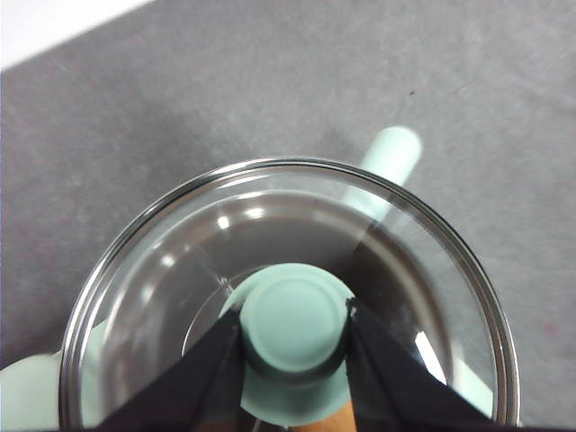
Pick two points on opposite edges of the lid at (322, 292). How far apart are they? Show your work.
Actual size ≈ 15.9 cm
Edge pixels: (78, 300), (491, 287)
Size in pixels = √((491 − 78)² + (300 − 287)²) = 413 px
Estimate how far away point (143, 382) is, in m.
0.162
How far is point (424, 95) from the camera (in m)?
0.435
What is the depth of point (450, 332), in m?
0.169
